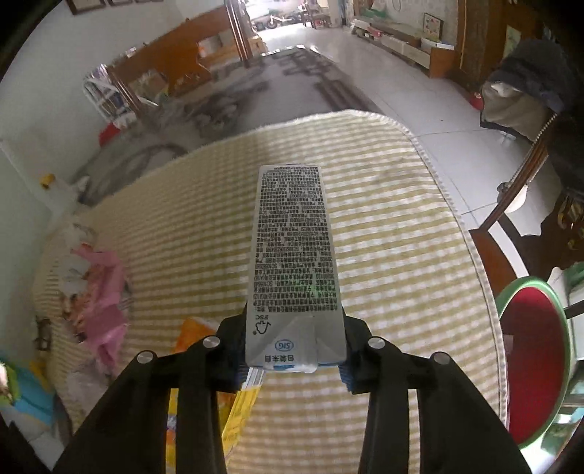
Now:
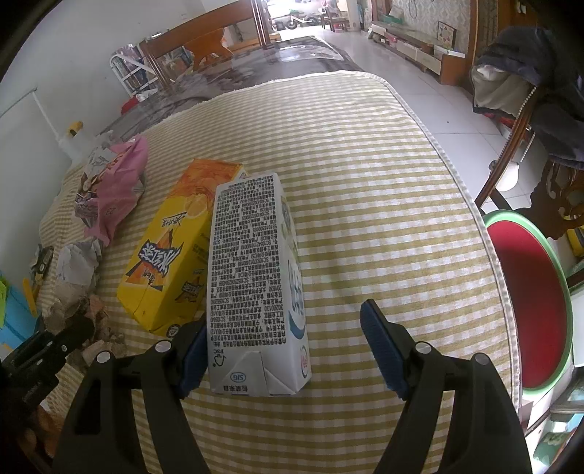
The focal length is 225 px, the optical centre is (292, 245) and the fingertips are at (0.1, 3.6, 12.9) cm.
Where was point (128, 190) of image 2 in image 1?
[116, 319]
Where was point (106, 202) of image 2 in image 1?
[98, 341]
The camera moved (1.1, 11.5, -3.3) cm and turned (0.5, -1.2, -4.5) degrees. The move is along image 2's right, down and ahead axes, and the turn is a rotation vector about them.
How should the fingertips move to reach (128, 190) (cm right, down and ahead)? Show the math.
Same point in image 1: (116, 319)
Lens distortion: too large to triangulate
Estimated depth ≈ 19.1 cm
Right of the camera ≈ -17.8 cm
Down from the camera ≈ -6.0 cm
Offset = (right, down, depth) − fingertips = (-17.8, -6.0, 19.1) − (0.1, 3.6, 12.9) = (-17.9, -9.6, 6.2) cm
Would the fingertips close on that exact spot? no
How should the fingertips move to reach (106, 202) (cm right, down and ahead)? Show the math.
Same point in image 1: (98, 341)
Lens distortion: too large to triangulate
Estimated depth ≈ 16.6 cm
Right of the camera ≈ -18.8 cm
Down from the camera ≈ -4.4 cm
Offset = (right, down, depth) − fingertips = (-18.8, -4.4, 16.6) − (0.1, 3.6, 12.9) = (-18.9, -8.0, 3.7) cm
Would the fingertips close on that exact spot? no
